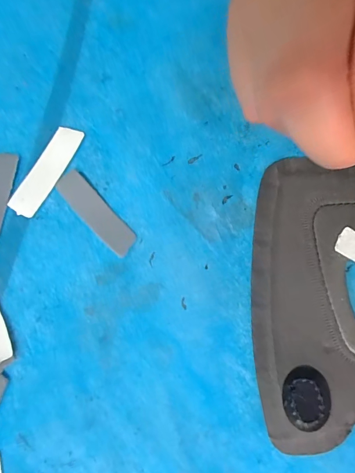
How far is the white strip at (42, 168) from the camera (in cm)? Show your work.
Endpoints: (75, 129), (16, 215)
True span ≈ 4.9 cm
Span in pixels = √((75 - 16)² + (215 - 129)²) = 104 px
Focal length ≈ 340 px
Depth = focal length × true span / span in pixels = 340 × 4.9 / 104 = 16.0 cm
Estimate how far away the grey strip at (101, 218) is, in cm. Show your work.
Endpoints: (63, 176), (129, 250)
True span ≈ 4.6 cm
Span in pixels = √((129 - 63)² + (250 - 176)²) = 99 px
Depth = focal length × true span / span in pixels = 340 × 4.6 / 99 = 15.8 cm
